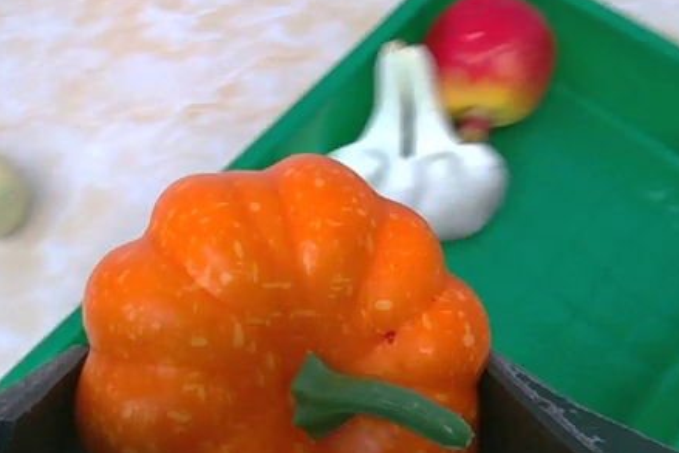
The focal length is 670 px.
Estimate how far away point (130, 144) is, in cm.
42.8
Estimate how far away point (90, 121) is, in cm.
43.8
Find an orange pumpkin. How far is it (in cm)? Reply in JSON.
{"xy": [286, 326], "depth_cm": 11.5}
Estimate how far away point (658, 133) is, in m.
0.381
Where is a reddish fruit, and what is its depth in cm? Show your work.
Pixel: (492, 44)
Edge pixels: (439, 85), (550, 27)
Span in pixels = √((550 - 439)² + (85 - 27)²) = 125 px
Physical span ≈ 6.4 cm
Depth = focal length · physical span / span in pixels = 670 · 6.4 / 125 = 34.3 cm
